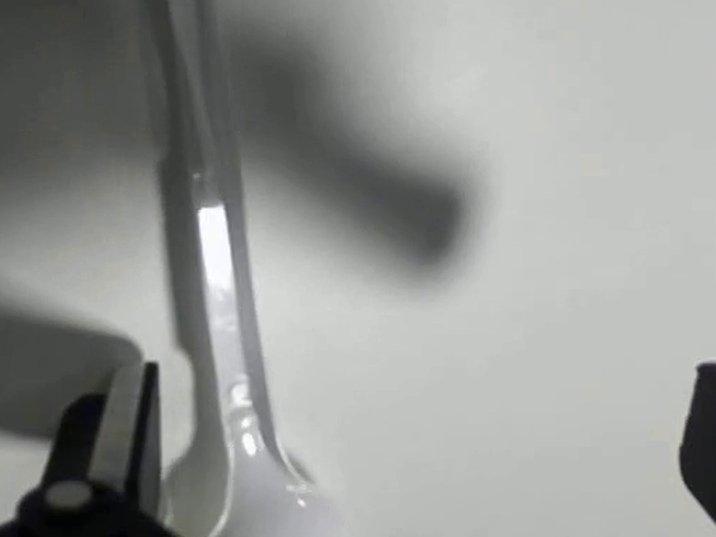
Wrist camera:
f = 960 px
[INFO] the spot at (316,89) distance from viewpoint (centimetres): 15.0
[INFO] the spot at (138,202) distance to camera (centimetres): 14.2
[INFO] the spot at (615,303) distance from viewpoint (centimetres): 21.4
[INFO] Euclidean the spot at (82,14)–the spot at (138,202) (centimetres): 3.0
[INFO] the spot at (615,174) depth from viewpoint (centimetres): 19.4
